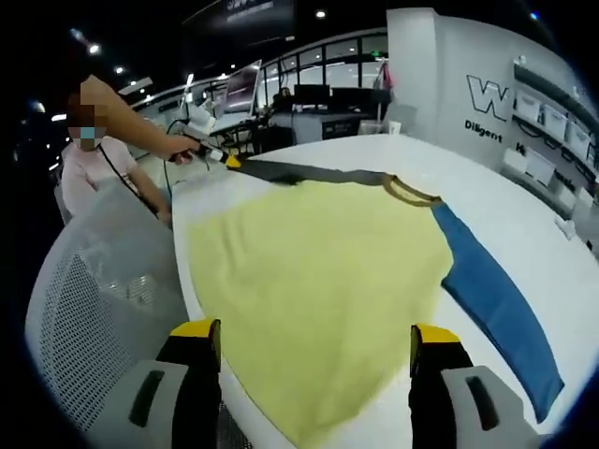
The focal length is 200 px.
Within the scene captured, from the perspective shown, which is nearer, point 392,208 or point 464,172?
point 392,208

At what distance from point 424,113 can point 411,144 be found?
5.609 ft

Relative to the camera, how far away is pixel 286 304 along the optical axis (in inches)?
7.80

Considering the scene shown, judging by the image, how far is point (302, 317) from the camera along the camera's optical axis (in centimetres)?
18.6

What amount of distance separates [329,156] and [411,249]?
428mm

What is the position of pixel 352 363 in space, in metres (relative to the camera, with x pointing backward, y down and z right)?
(-0.145, 0.114, 0.037)

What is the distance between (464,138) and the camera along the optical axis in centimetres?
168.9

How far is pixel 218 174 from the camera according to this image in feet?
1.701

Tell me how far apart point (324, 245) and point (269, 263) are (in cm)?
7.7

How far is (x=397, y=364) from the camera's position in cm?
13.8

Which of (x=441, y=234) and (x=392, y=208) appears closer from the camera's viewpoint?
(x=441, y=234)

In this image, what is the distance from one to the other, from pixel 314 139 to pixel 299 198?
2.112 m

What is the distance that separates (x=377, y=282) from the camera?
21.5cm

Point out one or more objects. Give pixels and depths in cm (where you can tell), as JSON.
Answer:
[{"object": "tan collar band", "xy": [409, 194]}, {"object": "yellow panel", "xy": [314, 282], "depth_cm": 22.1}, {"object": "garment", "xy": [328, 263], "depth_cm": 24.2}, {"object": "grey strip", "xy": [309, 172], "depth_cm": 47.4}, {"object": "blue panel", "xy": [496, 313]}]

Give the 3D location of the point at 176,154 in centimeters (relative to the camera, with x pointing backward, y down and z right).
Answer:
(-37.9, -19.7, -33.1)

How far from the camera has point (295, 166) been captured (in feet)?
1.681

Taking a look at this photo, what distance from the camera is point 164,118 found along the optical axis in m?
3.817
